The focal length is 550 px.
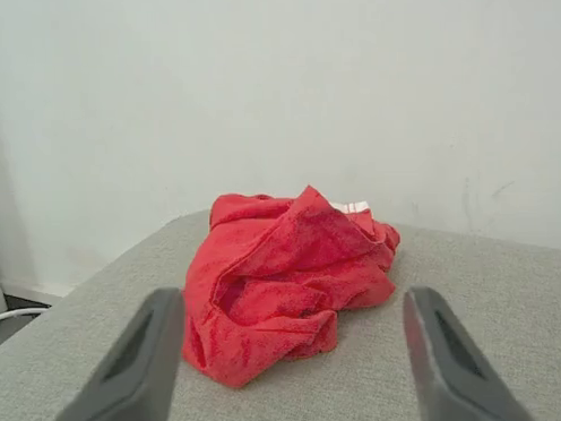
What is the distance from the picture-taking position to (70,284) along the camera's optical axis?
1.03 m

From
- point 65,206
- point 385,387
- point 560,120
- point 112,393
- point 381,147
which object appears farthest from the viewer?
point 65,206

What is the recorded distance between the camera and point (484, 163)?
2.077 feet

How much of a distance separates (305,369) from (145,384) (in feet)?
0.83

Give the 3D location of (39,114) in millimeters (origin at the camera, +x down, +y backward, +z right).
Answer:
(-146, -890, -373)

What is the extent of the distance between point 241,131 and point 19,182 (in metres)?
0.46

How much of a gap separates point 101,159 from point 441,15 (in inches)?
21.34

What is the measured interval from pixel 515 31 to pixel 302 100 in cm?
25.5

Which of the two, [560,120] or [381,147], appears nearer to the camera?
[560,120]

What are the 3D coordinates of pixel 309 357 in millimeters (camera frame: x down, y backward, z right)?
(90, -332, 17)

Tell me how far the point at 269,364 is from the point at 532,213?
0.45m

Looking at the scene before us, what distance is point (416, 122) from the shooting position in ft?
2.13

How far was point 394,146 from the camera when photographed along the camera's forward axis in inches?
26.41

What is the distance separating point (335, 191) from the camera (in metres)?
0.72

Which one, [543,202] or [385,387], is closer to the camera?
[385,387]

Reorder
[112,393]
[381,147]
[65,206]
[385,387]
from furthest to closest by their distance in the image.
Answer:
[65,206] → [381,147] → [385,387] → [112,393]

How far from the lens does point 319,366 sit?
324mm

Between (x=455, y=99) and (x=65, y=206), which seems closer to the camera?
(x=455, y=99)

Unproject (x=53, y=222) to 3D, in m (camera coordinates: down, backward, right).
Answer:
(0.023, -0.980, -0.392)

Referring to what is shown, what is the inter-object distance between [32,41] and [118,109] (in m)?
0.16

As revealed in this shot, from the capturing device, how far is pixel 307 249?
1.149 ft

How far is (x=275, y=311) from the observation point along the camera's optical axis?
1.061 feet

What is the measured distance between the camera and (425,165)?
0.66 metres
